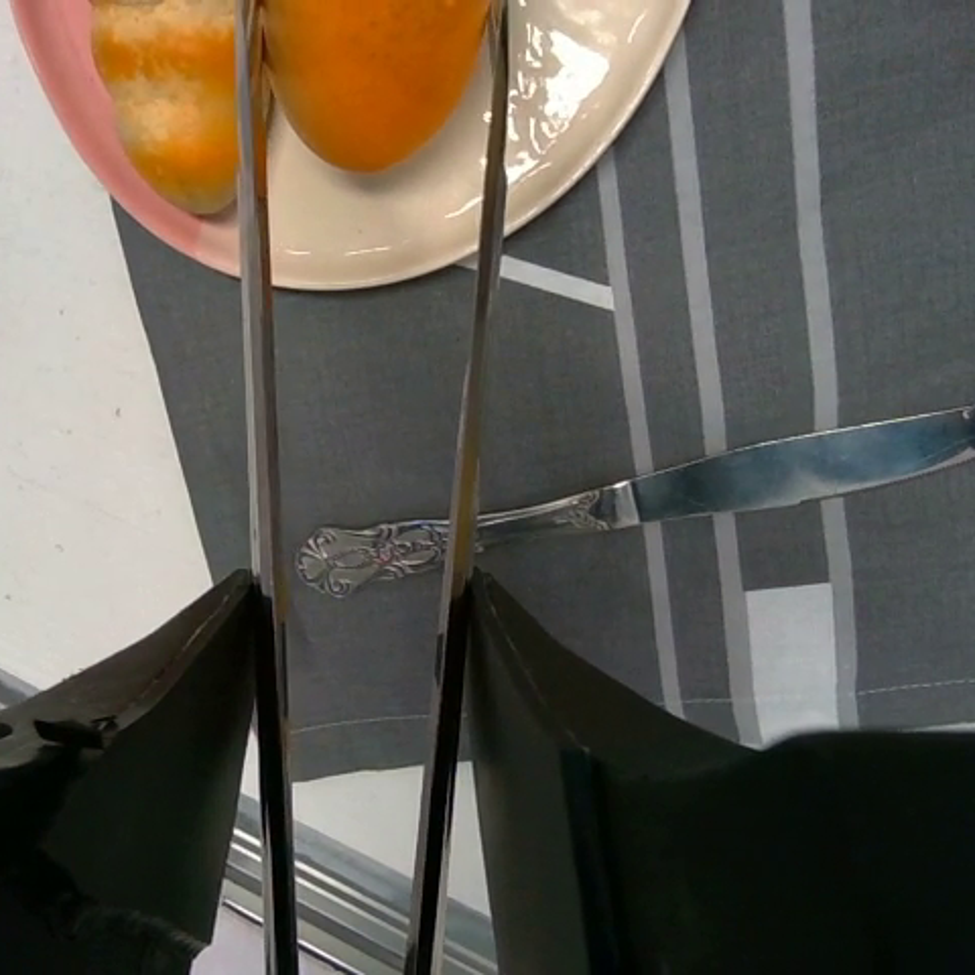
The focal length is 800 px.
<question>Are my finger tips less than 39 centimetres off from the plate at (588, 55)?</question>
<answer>yes</answer>
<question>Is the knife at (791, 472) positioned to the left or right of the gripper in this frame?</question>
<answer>Right, that's it.</answer>
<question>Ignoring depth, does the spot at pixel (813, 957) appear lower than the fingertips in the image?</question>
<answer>Yes.</answer>
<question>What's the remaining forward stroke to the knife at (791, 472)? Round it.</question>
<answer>Around 7 centimetres to go.</answer>
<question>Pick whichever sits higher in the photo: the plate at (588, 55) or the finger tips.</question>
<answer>The plate at (588, 55) is higher in the photo.</answer>
